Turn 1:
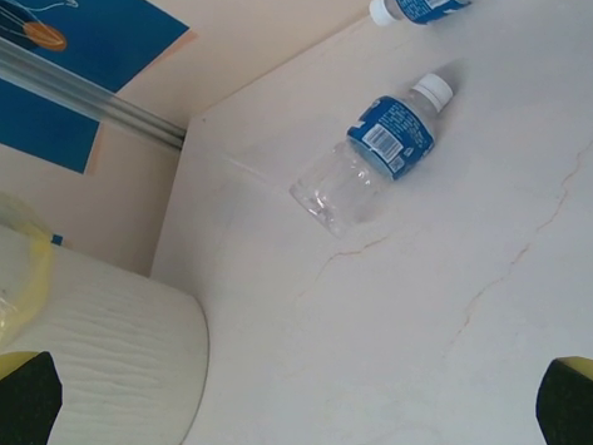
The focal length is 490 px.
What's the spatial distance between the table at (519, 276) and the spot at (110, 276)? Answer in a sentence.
The segment joining the table at (519, 276) and the spot at (110, 276) has a length of 0.387 m.
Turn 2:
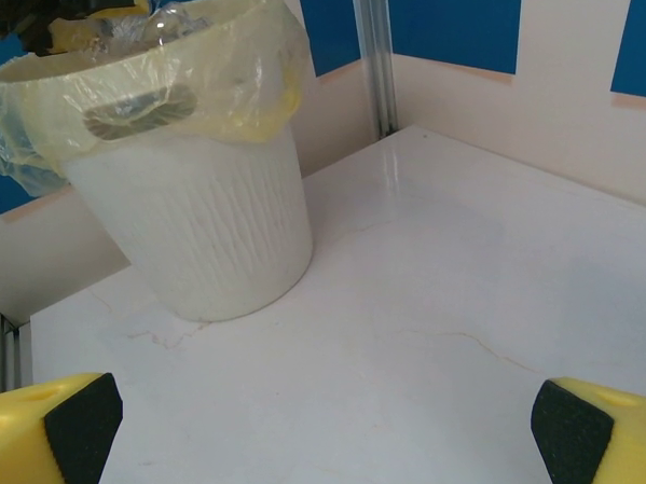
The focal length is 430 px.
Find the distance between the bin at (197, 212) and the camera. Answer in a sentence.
The range from the camera to the bin at (197, 212) is 0.379 m.
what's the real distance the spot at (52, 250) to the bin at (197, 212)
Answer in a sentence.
As the crow flies, the spot at (52, 250) to the bin at (197, 212) is 0.366 m.
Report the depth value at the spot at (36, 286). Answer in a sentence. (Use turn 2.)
The camera is separated from the spot at (36, 286) by 0.618 m.
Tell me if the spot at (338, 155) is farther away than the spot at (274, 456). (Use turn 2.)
Yes
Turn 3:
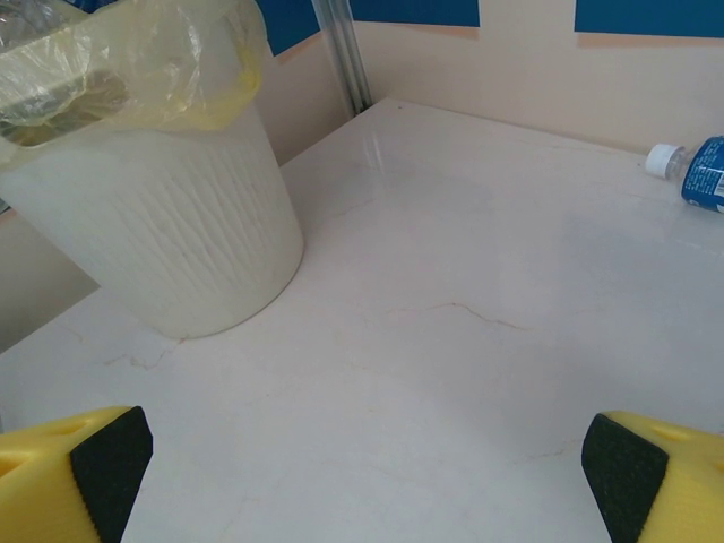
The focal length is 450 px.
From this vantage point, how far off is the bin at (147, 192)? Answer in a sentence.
The bin at (147, 192) sits 0.347 m from the camera.
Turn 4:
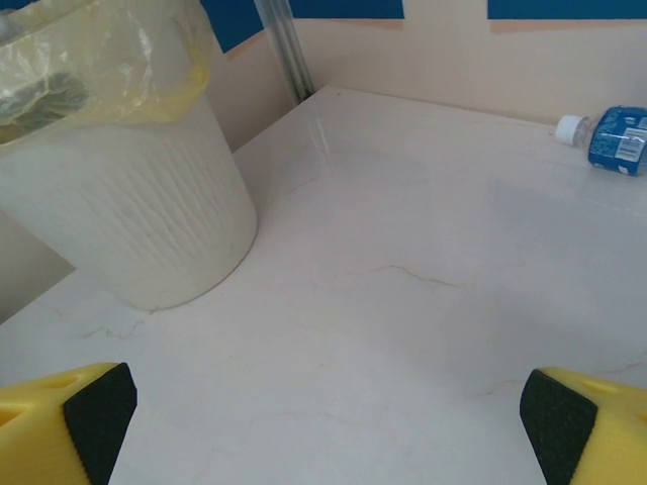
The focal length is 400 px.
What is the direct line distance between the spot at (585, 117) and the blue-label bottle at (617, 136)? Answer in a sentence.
The estimated distance from the blue-label bottle at (617, 136) to the spot at (585, 117) is 0.049 m.
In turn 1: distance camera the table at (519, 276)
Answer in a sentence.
By my estimate, the table at (519, 276) is 0.333 m from the camera.
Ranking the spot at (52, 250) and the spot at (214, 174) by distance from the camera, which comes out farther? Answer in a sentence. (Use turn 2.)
Of the two, the spot at (52, 250) and the spot at (214, 174), the farther is the spot at (52, 250).
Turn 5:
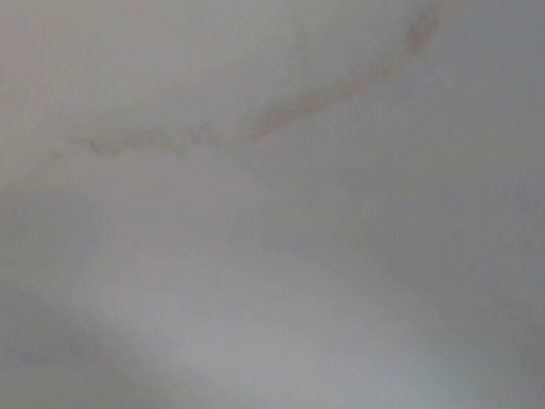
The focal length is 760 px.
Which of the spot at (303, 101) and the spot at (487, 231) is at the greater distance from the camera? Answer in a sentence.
Comparing how far the spot at (303, 101) and the spot at (487, 231) are from the camera, the farther is the spot at (303, 101).
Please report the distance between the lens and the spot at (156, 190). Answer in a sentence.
The camera depth at the spot at (156, 190) is 0.154 m.
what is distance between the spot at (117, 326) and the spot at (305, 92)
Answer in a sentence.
The direct distance between the spot at (117, 326) and the spot at (305, 92) works out to 0.064 m.
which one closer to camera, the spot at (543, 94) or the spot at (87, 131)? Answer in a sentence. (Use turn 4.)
Between the spot at (543, 94) and the spot at (87, 131), the one closer to the camera is the spot at (87, 131).
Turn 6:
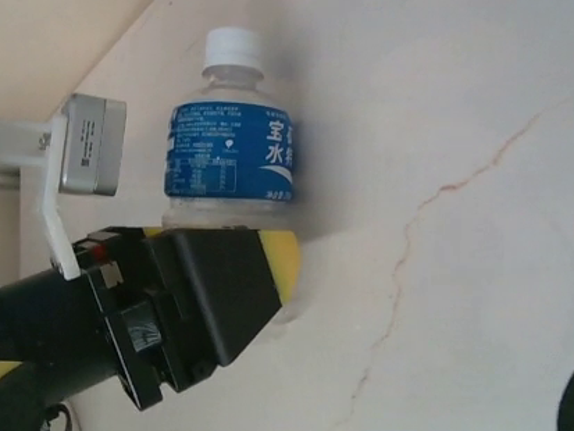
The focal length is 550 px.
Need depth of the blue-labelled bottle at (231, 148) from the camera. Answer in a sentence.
Looking through the camera, the blue-labelled bottle at (231, 148) is about 0.260 m away.
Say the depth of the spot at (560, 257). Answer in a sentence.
The spot at (560, 257) lies at roughly 0.188 m from the camera.
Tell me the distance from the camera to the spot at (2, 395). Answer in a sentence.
The distance from the camera to the spot at (2, 395) is 0.085 m.
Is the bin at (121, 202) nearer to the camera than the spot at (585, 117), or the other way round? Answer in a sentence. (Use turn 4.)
The spot at (585, 117) and the bin at (121, 202) differ in depth, and the closer of them is the bin at (121, 202).
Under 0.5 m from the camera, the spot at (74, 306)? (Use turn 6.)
Yes
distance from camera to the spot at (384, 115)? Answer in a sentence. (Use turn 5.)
The range from the camera to the spot at (384, 115) is 0.122 m.
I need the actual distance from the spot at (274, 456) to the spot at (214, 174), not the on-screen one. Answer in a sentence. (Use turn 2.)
The vector from the spot at (274, 456) to the spot at (214, 174) has a length of 0.247 m.
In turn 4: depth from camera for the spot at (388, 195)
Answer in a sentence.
The spot at (388, 195) has a depth from the camera of 0.505 m.
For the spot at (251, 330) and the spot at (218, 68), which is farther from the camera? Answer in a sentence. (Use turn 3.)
Between the spot at (251, 330) and the spot at (218, 68), the object deeper in the scene is the spot at (251, 330).
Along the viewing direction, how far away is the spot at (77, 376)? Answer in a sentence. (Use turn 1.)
From the lens, the spot at (77, 376) is about 0.452 m away.
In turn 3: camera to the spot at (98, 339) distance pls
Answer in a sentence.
The range from the camera to the spot at (98, 339) is 0.524 m.
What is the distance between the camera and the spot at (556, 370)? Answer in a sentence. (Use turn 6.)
The camera sees the spot at (556, 370) at a depth of 0.187 m.
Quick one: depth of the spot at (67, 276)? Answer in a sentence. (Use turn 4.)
The spot at (67, 276) sits 0.587 m from the camera.
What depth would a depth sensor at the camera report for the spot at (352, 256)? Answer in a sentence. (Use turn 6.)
From where the picture was taken, the spot at (352, 256) is about 0.263 m away.
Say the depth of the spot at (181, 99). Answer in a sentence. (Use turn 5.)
The camera is separated from the spot at (181, 99) by 0.152 m.
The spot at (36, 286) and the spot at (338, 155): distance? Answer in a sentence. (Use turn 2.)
The distance of the spot at (36, 286) from the spot at (338, 155) is about 0.551 m.
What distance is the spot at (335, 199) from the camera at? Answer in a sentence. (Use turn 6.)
From where the picture was taken, the spot at (335, 199) is about 0.273 m away.
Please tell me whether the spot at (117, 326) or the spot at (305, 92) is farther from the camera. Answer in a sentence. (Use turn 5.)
Comparing the spot at (117, 326) with the spot at (305, 92), the object at greater depth is the spot at (117, 326).
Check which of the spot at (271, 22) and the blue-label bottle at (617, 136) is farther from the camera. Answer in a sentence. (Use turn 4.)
Between the spot at (271, 22) and the blue-label bottle at (617, 136), the more distant from the lens is the spot at (271, 22).
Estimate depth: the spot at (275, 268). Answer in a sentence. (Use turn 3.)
The z-distance from the camera to the spot at (275, 268) is 0.475 m.
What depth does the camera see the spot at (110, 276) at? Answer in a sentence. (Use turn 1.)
The spot at (110, 276) appears at a camera distance of 0.511 m.
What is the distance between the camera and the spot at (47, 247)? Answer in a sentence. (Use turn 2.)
The spot at (47, 247) sits 0.605 m from the camera.
